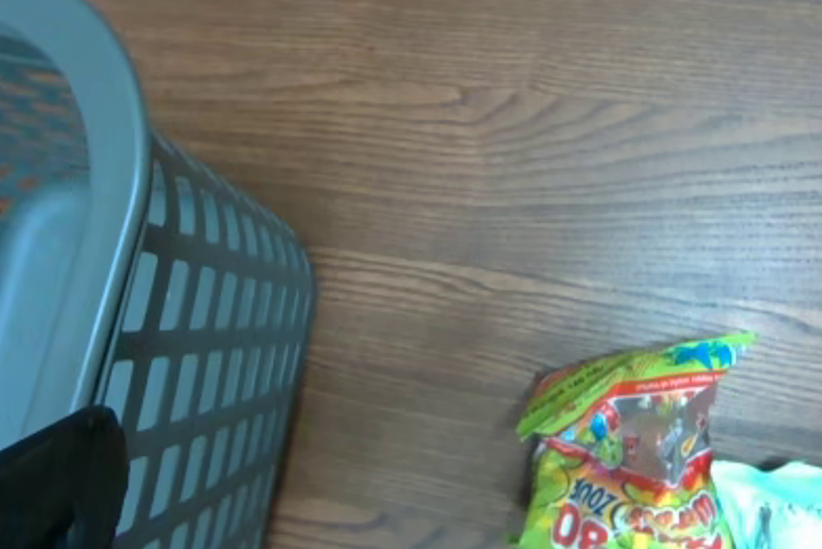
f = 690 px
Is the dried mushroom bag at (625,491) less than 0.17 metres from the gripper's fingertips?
no
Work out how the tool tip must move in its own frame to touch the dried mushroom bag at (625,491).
right: 0.084 metres; down: 0.240 metres; forward: 0.202 metres
